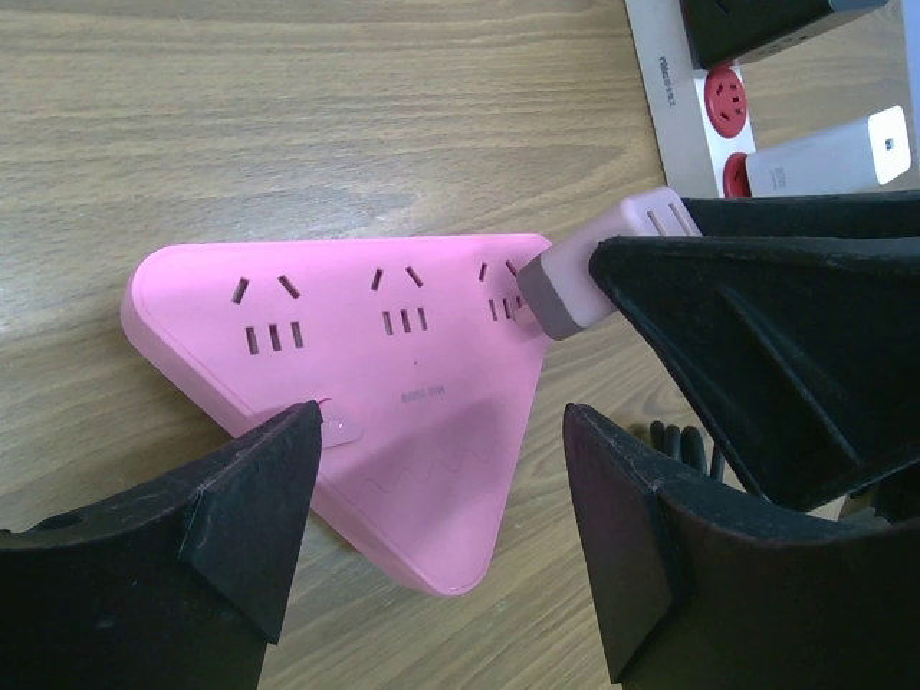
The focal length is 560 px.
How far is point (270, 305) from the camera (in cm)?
15.7
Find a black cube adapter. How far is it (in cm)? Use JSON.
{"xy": [729, 29], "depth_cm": 25.0}
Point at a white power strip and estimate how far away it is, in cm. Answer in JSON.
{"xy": [695, 151], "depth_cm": 29.1}
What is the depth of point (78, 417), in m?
0.158
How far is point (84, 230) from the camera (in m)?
0.159
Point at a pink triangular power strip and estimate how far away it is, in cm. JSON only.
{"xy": [394, 331], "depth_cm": 17.7}
